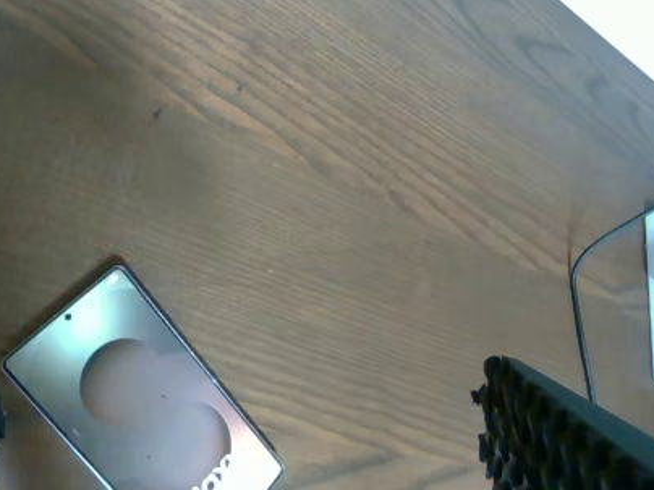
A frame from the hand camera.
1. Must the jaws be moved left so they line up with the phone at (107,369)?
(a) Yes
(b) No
a
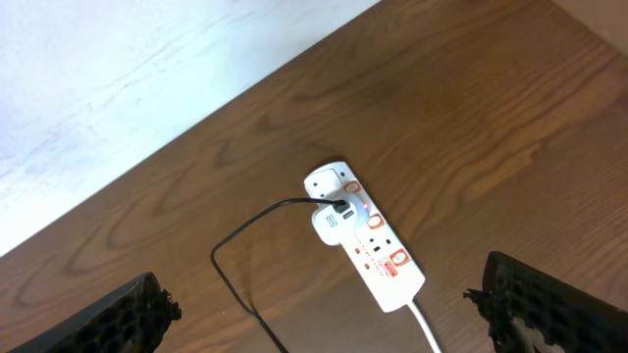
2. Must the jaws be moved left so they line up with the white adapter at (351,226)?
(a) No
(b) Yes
a
